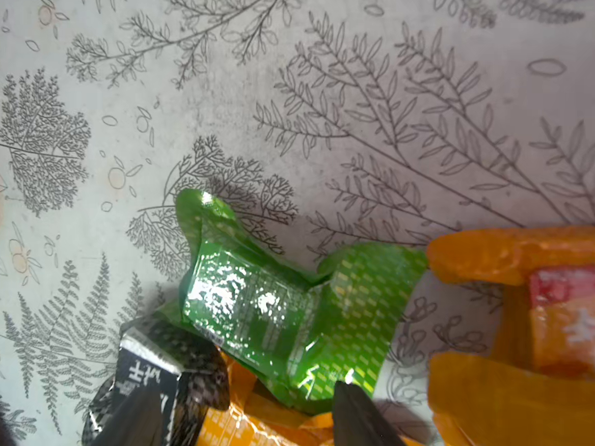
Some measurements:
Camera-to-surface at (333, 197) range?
About 12.0 cm
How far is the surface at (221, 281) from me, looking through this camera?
About 11.5 cm
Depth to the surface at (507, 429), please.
About 10.1 cm
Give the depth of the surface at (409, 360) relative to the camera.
About 12.6 cm
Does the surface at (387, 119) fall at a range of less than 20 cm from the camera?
Yes
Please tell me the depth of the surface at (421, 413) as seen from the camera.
About 12.9 cm
